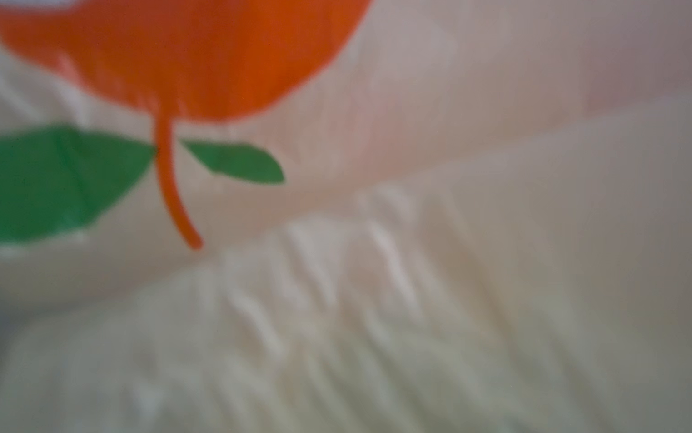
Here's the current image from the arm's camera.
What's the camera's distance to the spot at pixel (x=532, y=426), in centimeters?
Close to 8.3 cm.
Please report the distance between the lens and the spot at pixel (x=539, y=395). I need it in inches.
Depth: 3.1 in.
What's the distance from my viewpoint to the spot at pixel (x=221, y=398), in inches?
Estimated at 7.1 in.
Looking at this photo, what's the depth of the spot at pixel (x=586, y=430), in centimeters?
Roughly 6.4 cm.
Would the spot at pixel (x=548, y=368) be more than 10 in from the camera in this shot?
no
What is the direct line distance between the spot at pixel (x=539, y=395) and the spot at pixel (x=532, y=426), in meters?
It comes to 0.011 m.
